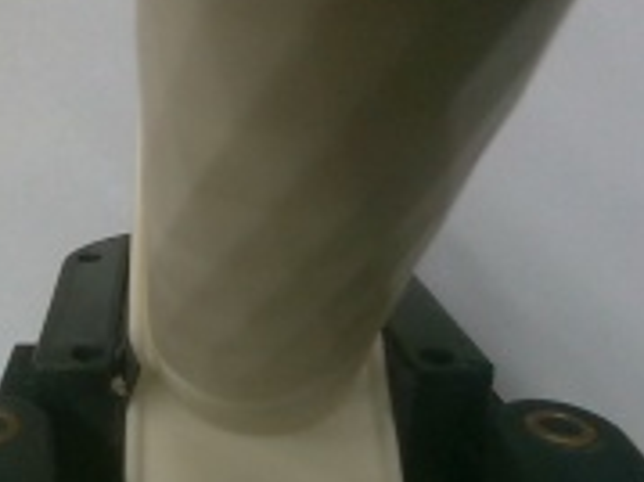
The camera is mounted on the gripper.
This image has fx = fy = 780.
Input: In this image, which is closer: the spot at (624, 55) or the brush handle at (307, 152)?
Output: brush handle at (307, 152)
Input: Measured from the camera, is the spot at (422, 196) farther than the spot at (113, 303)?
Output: no
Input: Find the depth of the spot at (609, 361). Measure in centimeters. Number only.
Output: 19.5
